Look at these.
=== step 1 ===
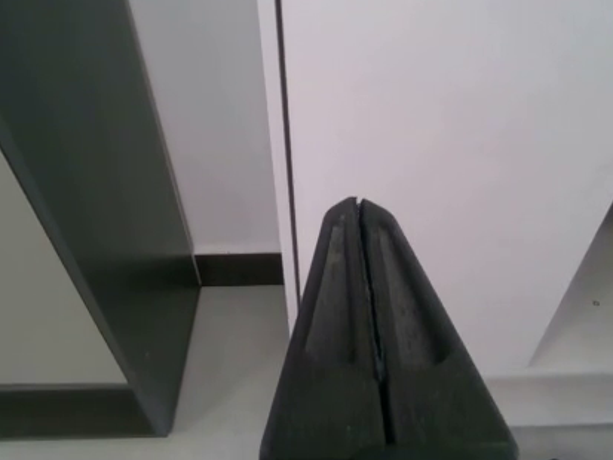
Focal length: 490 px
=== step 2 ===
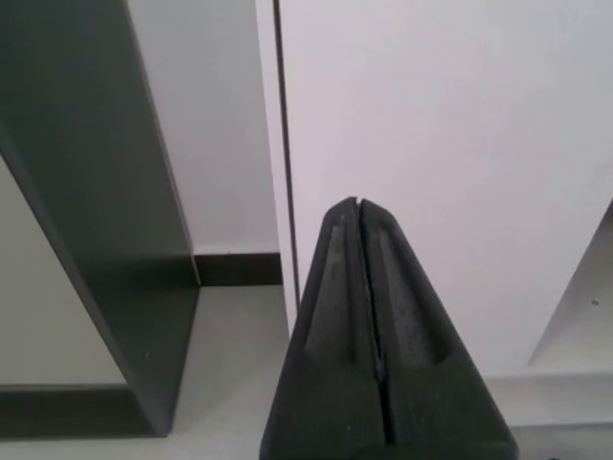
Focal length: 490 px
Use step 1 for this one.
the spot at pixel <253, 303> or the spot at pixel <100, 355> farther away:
The spot at pixel <253, 303>.
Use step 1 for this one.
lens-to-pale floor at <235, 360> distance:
79.9 cm.
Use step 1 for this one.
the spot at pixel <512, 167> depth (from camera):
37.4 cm.
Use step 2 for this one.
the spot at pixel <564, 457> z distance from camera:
66.8 cm.
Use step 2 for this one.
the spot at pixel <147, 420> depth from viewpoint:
65.7 cm.
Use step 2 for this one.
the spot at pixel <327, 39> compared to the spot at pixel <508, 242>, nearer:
The spot at pixel <327, 39>.
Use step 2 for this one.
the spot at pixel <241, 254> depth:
87.0 cm.
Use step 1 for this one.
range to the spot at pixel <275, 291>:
89.5 cm.
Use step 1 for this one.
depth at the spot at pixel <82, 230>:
46.6 cm.
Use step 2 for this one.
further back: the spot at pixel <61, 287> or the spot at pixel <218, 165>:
The spot at pixel <218, 165>.
